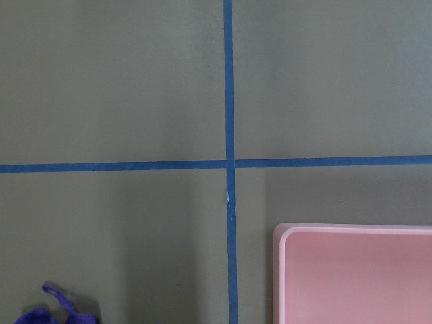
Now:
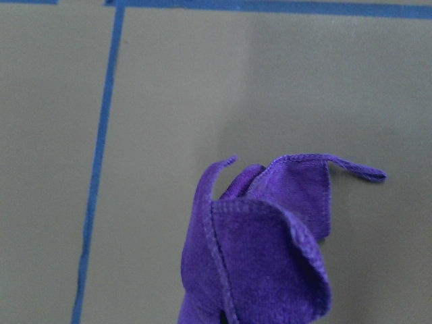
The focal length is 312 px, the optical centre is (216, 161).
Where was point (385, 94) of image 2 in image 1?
[93, 220]
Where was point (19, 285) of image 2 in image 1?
out of view
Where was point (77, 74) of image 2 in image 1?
out of view
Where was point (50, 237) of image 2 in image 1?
out of view
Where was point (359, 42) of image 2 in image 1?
[73, 188]
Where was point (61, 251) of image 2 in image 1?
out of view
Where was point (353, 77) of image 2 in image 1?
[72, 211]
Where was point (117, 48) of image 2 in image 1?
out of view
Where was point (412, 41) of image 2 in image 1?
[104, 184]
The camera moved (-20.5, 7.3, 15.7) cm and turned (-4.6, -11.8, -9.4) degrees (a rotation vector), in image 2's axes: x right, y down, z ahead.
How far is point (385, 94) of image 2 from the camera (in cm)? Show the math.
In image 1: (93, 220)
Lens distortion: small
Corrected for the turn = (93, 220) rotated by (4.6, 11.8, 9.4) degrees = (158, 177)
Shift in x = 158 - 385 = -227 px
Pixels from centre = 158 - 216 = -58 px
Depth = (focal length · move right - pixels from centre · move ahead) / shift = (312 · (-20.5) - (-58) · 15.7) / (-227) = (-6396 - (-910.6)) / (-227) = -5485.4 / (-227) = 24.2 cm
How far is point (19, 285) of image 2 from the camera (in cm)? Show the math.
In image 1: out of view, so can't triangulate
Estimated depth ≈ 32.4 cm
